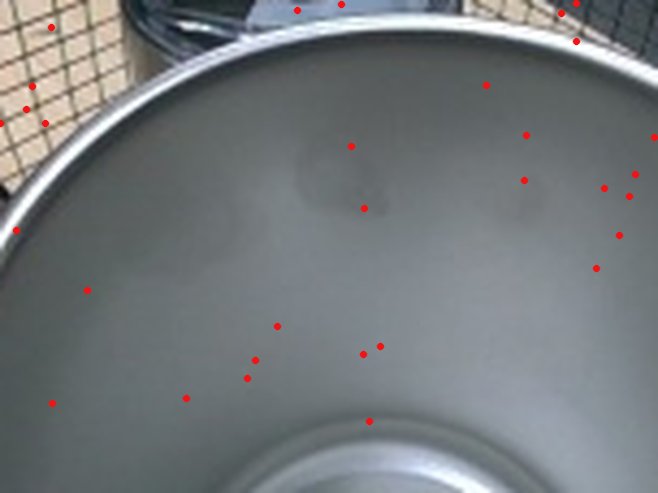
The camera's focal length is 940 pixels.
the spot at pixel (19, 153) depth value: 43.9cm
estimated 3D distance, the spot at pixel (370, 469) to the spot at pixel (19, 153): 36.1cm
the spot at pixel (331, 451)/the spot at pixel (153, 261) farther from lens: The spot at pixel (331, 451)
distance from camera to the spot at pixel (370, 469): 11.7cm
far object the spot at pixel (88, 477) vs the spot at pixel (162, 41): The spot at pixel (162, 41)
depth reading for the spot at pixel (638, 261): 9.8cm
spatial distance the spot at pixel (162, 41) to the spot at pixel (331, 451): 12.8cm
